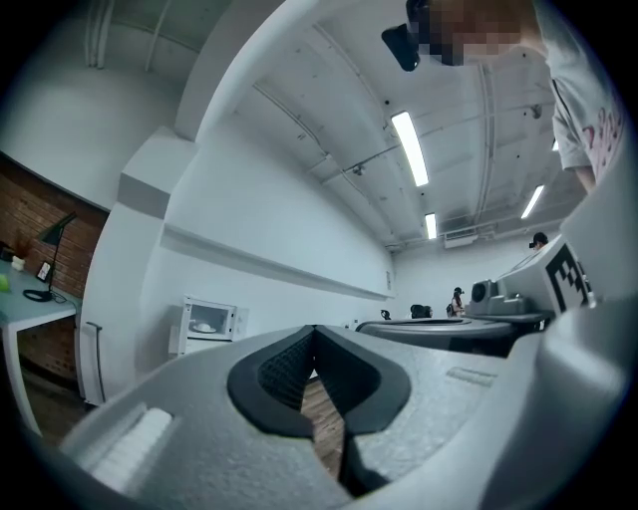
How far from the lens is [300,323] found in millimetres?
1770

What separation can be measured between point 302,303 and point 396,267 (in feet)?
13.399

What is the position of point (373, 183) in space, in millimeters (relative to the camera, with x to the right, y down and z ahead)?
(1098, -1340, 2661)

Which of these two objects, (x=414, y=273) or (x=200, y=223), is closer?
(x=200, y=223)

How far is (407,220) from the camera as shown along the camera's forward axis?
11.639 feet

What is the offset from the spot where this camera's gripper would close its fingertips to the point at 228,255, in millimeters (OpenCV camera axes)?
(-830, -28, 1184)

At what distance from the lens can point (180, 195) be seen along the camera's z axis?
89.9cm

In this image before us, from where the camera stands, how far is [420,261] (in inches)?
169.31

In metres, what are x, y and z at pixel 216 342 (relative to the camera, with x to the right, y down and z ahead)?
(-0.649, 0.584, 0.789)

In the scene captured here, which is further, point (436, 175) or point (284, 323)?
point (436, 175)

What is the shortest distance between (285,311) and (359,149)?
2.515 metres

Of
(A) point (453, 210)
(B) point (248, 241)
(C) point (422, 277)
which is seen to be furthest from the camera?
(C) point (422, 277)

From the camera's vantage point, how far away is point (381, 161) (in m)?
2.191

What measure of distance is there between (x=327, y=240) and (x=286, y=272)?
2.719 feet

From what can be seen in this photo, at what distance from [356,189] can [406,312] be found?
157.77 inches

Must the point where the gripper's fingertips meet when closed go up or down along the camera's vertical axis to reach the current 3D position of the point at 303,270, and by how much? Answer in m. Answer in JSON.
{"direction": "down", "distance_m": 0.156}

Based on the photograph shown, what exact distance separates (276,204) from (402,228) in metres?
3.633

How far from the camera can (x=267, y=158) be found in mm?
1652

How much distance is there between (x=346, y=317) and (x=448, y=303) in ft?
11.287

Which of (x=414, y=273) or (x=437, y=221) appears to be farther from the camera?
(x=414, y=273)

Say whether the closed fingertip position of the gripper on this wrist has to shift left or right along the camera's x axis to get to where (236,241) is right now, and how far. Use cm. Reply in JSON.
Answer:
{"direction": "left", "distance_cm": 70.6}

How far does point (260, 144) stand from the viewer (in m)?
1.598

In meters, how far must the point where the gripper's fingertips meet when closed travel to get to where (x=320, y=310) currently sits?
2.121

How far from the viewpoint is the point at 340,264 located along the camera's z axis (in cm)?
239.0

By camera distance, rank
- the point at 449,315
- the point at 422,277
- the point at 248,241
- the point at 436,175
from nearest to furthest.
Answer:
the point at 248,241, the point at 436,175, the point at 449,315, the point at 422,277

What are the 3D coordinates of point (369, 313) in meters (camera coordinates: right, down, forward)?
(1.223, 1.408, 3.244)

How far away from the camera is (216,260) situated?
3.941 ft
